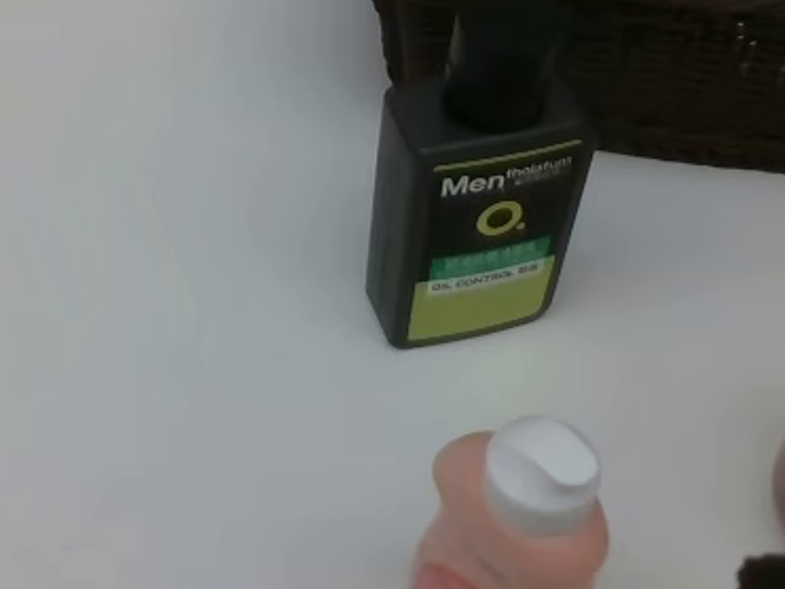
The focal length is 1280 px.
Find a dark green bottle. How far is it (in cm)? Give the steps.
Pixel: (479, 210)
Edges: (377, 164), (584, 183)
Size in pixels = sqrt((584 - 377)^2 + (183 - 164)^2) = 208 px
Real size ≈ 7.7 cm
Distance from the camera = focal length * real size / size in pixels = 1280 * 7.7 / 208 = 47.4 cm
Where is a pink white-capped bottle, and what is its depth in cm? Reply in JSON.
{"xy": [510, 581], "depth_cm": 38.2}
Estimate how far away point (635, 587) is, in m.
0.462
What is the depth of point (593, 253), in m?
0.563
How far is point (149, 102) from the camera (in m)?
0.625
